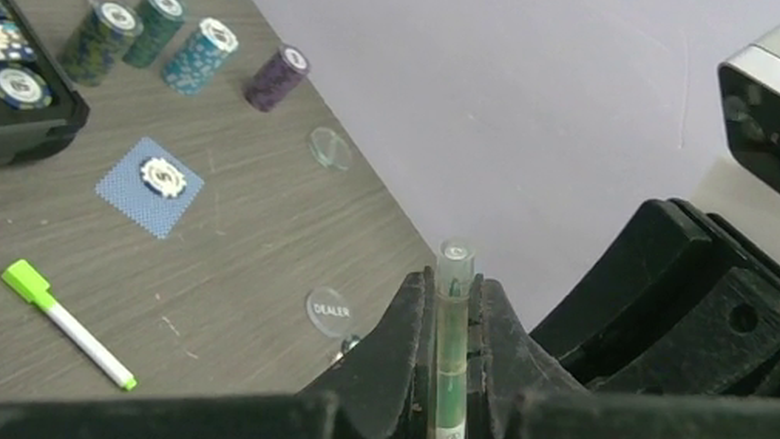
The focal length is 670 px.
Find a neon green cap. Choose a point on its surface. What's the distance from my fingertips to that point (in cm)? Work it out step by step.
Where the fingertips would meet: at (449, 293), depth ≈ 14.9 cm
Neon green cap: at (28, 282), depth ≈ 41.5 cm
Ahead = object depth - fingertip depth = 41.5 - 14.9 = 26.6 cm
Right of the fingertips ≈ -26.8 cm
Down from the fingertips ≈ 2.6 cm
Total distance = sqrt(ahead^2 + right^2 + down^2) = sqrt(26.6^2 + (-26.8)^2 + 2.6^2) = 37.8 cm
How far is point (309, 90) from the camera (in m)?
0.823
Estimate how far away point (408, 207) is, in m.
0.855
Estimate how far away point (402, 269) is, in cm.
75.6
